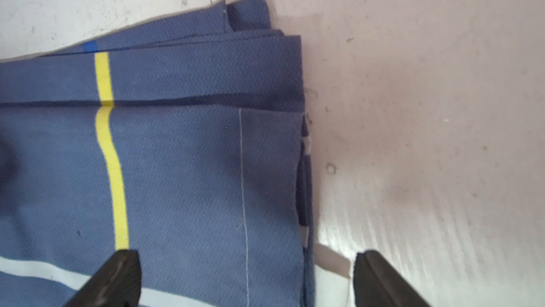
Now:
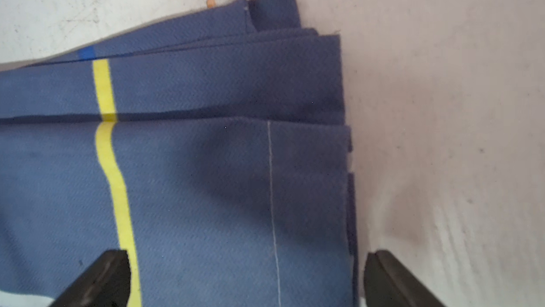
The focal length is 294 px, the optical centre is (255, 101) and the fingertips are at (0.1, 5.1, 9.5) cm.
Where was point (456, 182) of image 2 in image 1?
[462, 178]
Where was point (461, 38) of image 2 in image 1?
[464, 45]
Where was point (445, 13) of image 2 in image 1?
[450, 23]
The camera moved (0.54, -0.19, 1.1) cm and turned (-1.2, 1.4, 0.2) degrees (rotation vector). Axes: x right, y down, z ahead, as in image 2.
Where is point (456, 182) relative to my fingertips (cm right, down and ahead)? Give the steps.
Match in image 1: (462, 178)
Lens distortion: small, but non-square pixels can throw off triangulation
Depth ≈ 10.1 cm
Right of the camera ≈ 7.0 cm
Down from the camera ≈ 2.6 cm
Offset = (right, down, depth) - fingertips = (7.0, 2.6, 10.1) - (0.1, 5.1, 9.5) = (6.9, -2.5, 0.6) cm
Is that point where the fingertips would close? no
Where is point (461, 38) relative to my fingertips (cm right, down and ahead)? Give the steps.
Match in image 1: (464, 45)
Lens distortion: small
With the camera's turn undone = (464, 45) rotated by (1.2, -1.4, -0.2) degrees = (454, 39)
Shift in x = 454 - 461 = -7 px, too small to triangulate
Depth ≈ 9.8 cm
Right of the camera = (x - centre x) × depth / focal length = (461 - 255) × 9.8 / 294 = 6.9 cm
Down from the camera = (y - centre y) × depth / focal length = (38 - 101) × 9.8 / 294 = -2.1 cm
Offset = (right, down, depth) - fingertips = (6.9, -2.1, 9.8) - (0.1, 5.1, 9.5) = (6.8, -7.2, 0.3) cm
Is that point where the fingertips would close? no
